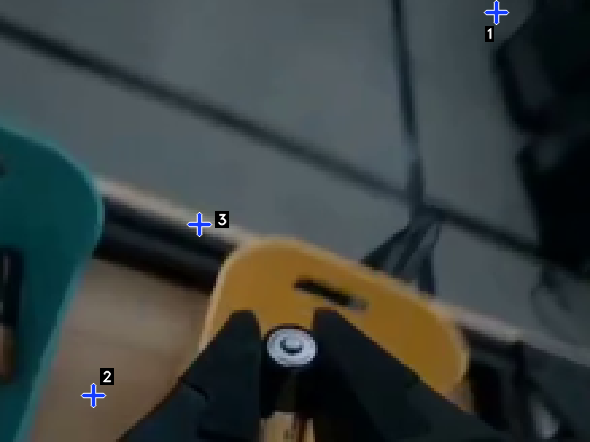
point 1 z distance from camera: 294.1 centimeters
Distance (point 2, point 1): 315.5 centimeters
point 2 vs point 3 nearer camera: point 2
